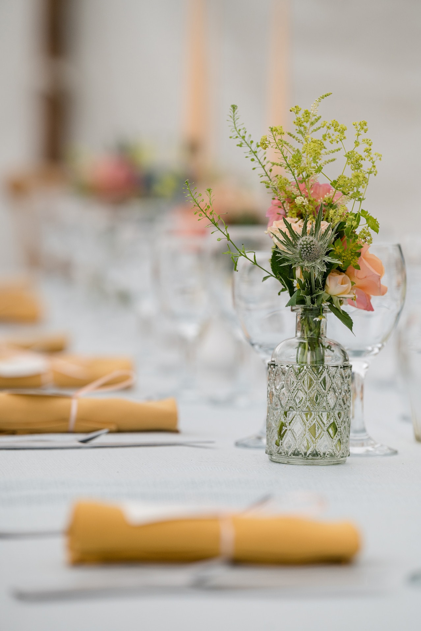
Q1. What's the depth to the mustard yellow napkin at column 203, row 539? Use a full sentence.
A1. The picture puts the mustard yellow napkin at column 203, row 539 at a depth of 727 mm.

Q2. Tell me how far into the scene the clear glass bud vase at column 309, row 395 sits, measured from the camera. Use a full sentence.
A2. The clear glass bud vase at column 309, row 395 is at a depth of 931 mm.

Q3. The clear glass bud vase at column 309, row 395 width? Use a full sentence.
A3. A grasp on the clear glass bud vase at column 309, row 395 requires a jaw opening of about 63 mm.

Q4. Any idea how wide the flower arrangement at column 312, row 212 is? Use a full sentence.
A4. From the image, the width of the flower arrangement at column 312, row 212 is estimated at 126 mm.

